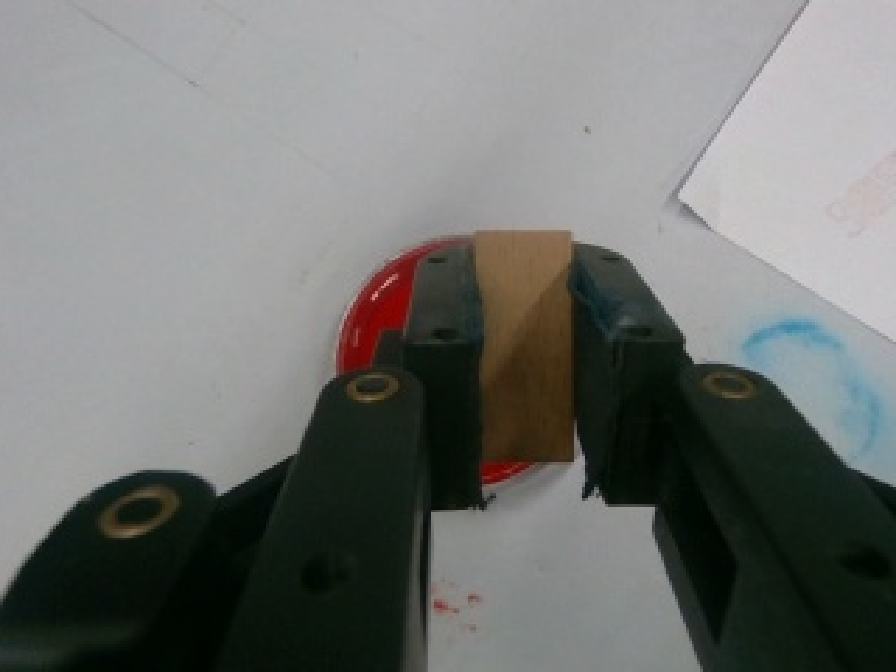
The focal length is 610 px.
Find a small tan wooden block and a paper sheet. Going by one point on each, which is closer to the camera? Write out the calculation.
Small tan wooden block: pixel (522, 259), depth ≈ 9.9 cm
Paper sheet: pixel (889, 169), depth ≈ 19.8 cm
Comparison: 9.9 < 19.8
Answer: small tan wooden block
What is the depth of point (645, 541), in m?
0.185
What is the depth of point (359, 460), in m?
0.064
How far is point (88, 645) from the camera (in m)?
0.046
